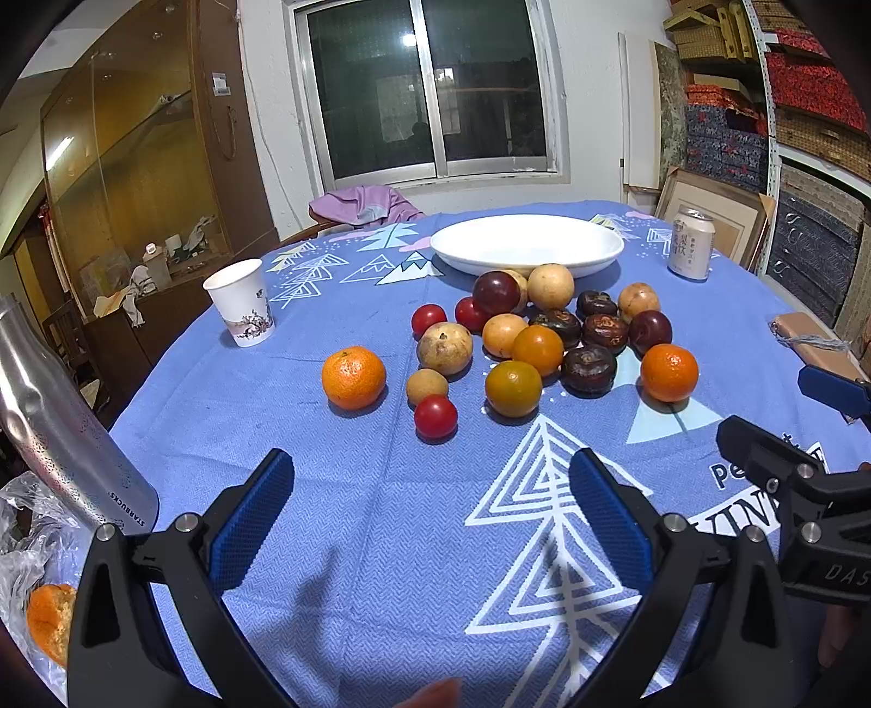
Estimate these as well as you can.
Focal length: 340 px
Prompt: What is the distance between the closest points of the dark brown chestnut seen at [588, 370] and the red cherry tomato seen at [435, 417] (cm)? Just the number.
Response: 8

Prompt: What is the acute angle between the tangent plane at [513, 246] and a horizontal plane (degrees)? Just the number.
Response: 4

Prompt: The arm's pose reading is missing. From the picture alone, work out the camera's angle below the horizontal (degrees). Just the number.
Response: 36

